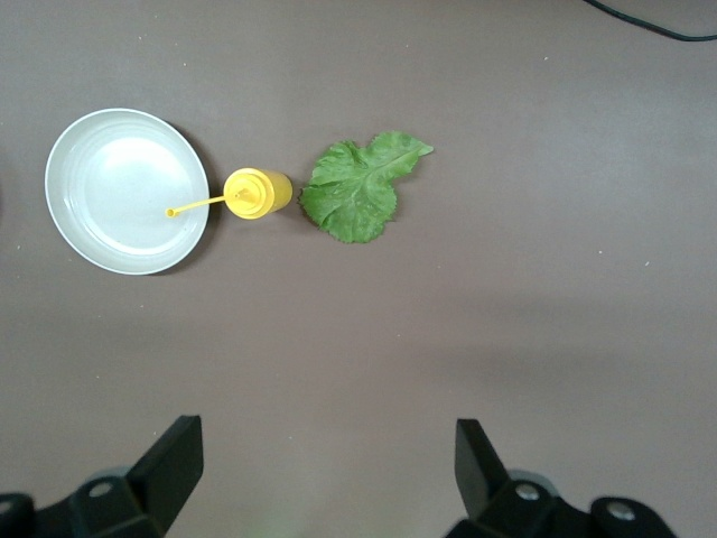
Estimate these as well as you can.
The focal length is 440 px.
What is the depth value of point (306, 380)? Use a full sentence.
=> From where the picture was taken, point (306, 380) is about 59.6 centimeters away.
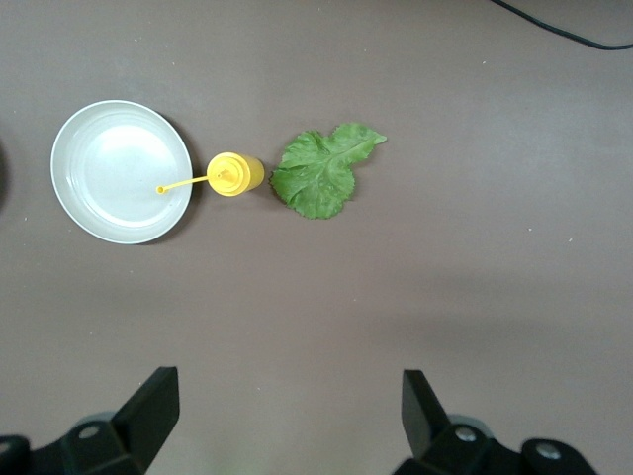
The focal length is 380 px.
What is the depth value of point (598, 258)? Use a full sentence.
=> From where the picture was taken, point (598, 258) is about 57.9 centimeters away.
